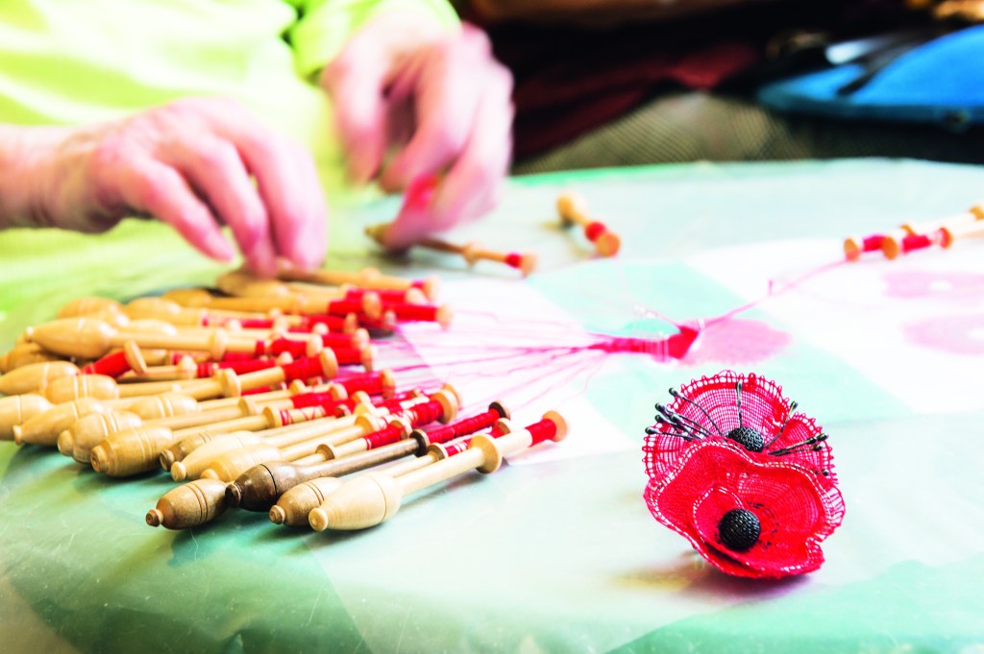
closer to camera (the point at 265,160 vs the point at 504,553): point at 504,553
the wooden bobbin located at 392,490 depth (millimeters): 510
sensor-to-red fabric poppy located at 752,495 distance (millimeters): 489
